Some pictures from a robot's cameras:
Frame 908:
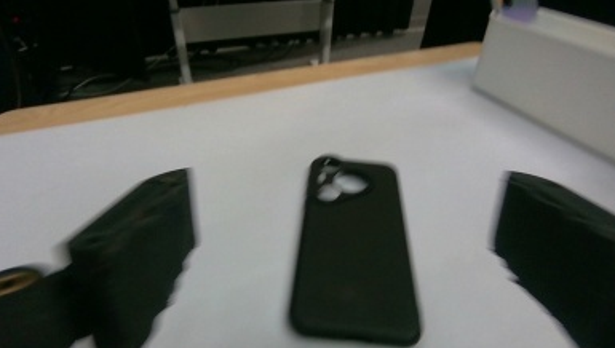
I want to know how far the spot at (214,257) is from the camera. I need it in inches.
About 9.3 inches.
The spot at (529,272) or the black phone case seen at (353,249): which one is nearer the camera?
The spot at (529,272).
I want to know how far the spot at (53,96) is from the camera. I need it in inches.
About 59.6 inches.
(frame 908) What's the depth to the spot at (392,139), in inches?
About 14.2 inches.
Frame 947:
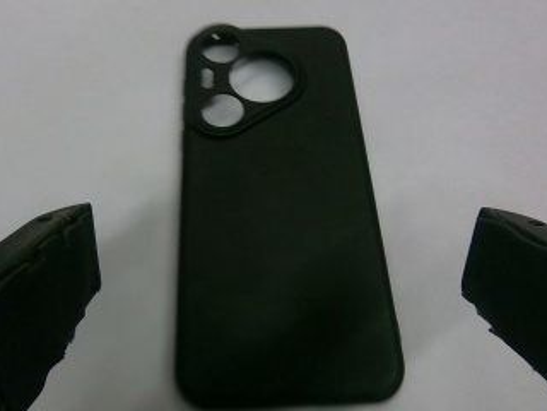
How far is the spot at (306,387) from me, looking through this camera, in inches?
About 4.8 inches.
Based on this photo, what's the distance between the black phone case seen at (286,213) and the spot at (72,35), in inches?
About 5.7 inches.
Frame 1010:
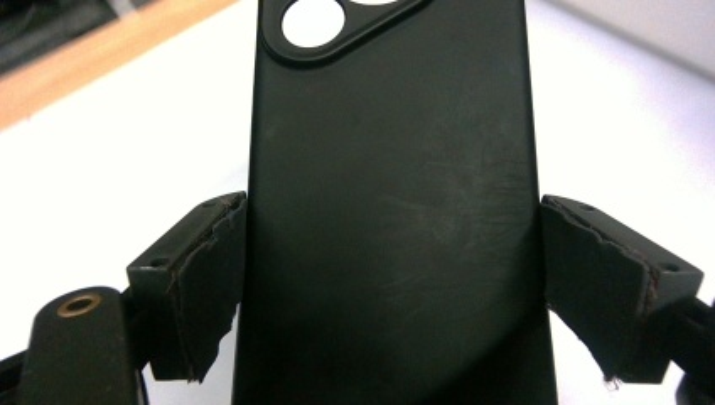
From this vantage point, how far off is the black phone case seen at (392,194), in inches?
About 3.3 inches.
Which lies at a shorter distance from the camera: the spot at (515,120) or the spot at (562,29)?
The spot at (515,120).
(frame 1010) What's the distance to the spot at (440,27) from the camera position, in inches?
About 3.6 inches.
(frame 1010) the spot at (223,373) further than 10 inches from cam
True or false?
False.
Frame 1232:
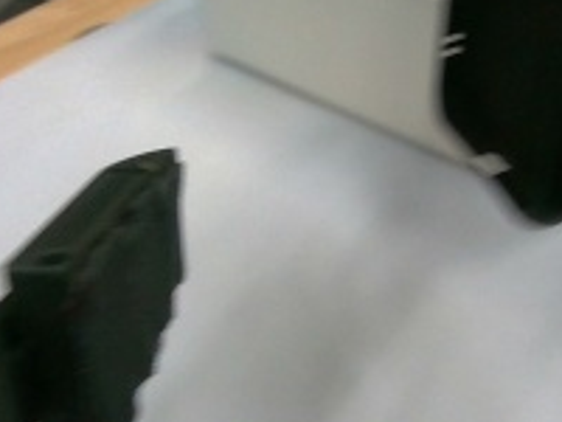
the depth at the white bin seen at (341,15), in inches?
About 12.5 inches.
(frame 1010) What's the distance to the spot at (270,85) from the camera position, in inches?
About 3.5 inches.
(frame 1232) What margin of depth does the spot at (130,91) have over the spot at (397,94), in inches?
About 2.1 inches.
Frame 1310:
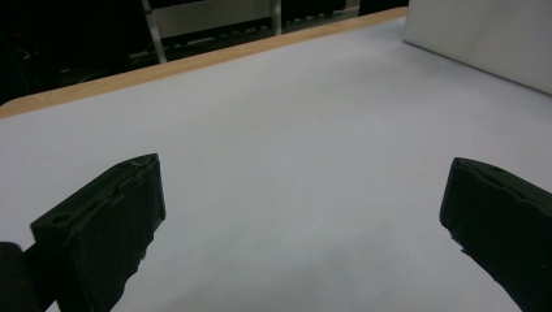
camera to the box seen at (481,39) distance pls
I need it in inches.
About 13.8 inches.
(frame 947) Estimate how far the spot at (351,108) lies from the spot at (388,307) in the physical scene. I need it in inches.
About 3.2 inches.
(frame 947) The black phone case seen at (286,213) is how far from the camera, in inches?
About 5.6 inches.
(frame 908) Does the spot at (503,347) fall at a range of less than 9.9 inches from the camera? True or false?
True.
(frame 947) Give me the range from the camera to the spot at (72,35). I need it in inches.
About 7.1 inches.
